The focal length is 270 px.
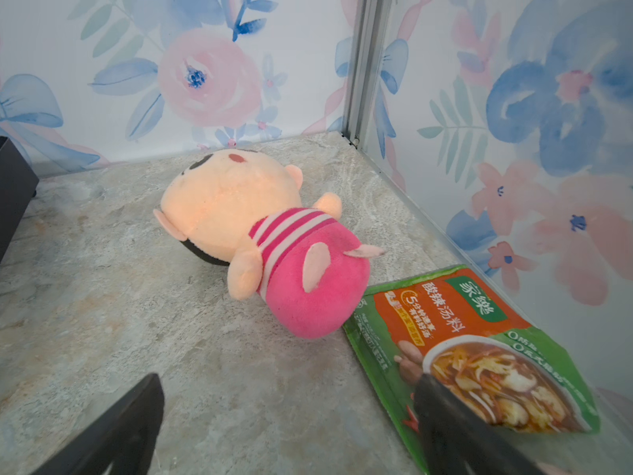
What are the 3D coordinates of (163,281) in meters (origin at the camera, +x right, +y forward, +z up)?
(-0.148, 0.243, -0.040)

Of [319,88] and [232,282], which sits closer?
[232,282]

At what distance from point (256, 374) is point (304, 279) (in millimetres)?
86

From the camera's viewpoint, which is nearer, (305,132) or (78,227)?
(78,227)

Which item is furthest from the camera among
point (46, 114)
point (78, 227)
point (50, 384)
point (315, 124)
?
point (315, 124)

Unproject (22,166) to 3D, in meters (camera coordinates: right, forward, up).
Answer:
(-0.338, 0.274, 0.076)

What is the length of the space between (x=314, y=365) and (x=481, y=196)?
0.800 feet

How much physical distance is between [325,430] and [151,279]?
0.641 ft

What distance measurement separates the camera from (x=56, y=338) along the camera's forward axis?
19.7 cm

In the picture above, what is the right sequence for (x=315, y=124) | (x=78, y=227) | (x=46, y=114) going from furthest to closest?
1. (x=315, y=124)
2. (x=46, y=114)
3. (x=78, y=227)

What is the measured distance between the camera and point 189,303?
0.756ft

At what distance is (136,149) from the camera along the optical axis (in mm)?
385

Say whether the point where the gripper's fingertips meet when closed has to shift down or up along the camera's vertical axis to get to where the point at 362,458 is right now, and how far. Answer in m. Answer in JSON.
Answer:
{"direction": "down", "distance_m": 0.078}

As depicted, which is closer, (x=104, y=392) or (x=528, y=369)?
(x=104, y=392)

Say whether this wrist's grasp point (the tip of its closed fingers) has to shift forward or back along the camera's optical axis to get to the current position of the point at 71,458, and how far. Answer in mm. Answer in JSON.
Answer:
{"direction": "back", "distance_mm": 47}

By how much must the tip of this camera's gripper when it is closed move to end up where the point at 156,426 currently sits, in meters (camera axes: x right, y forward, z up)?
(-0.037, -0.023, 0.000)

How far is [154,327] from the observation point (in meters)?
0.212

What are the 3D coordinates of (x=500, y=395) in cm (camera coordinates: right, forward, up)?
(12.0, 18.8, -9.7)

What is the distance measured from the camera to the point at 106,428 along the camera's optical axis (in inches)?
2.21

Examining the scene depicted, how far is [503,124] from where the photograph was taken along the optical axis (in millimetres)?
270

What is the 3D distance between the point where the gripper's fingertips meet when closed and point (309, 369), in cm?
11.6

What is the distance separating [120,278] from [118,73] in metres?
0.262

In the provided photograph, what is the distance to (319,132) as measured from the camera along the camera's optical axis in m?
0.485

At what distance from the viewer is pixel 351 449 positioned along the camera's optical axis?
0.172 m

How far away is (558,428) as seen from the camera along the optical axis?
0.181 metres

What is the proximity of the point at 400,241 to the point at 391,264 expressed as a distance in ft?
0.116

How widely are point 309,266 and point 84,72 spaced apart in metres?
0.389
